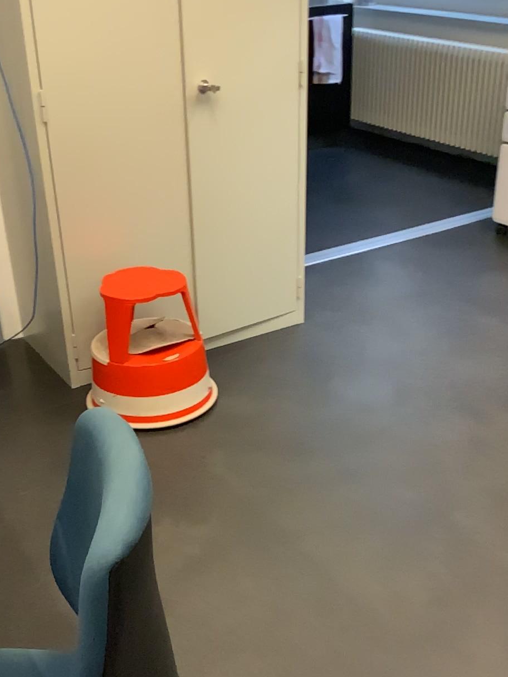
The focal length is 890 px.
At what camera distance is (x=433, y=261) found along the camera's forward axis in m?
4.17

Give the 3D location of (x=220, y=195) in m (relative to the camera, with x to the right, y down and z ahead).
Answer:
(-0.12, -0.50, 3.15)

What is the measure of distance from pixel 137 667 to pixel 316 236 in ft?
11.6

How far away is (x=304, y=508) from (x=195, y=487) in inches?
12.9

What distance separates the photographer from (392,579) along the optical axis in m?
2.16

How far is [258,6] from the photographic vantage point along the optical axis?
9.79ft

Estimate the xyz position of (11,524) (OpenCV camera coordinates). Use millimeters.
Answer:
(-656, 505, 2376)

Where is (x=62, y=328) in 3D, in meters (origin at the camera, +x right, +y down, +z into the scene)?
(-0.67, -0.03, 3.09)

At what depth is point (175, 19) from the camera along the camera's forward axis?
9.28 ft

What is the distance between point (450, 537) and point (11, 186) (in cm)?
184

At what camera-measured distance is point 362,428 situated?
281cm

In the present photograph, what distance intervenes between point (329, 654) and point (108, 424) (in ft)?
3.49

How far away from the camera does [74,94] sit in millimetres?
2725

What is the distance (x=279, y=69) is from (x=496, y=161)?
5.41 ft

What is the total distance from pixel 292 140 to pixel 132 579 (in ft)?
8.07

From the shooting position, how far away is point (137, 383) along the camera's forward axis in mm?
2807

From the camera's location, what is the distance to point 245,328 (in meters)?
3.42

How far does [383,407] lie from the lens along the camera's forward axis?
115 inches
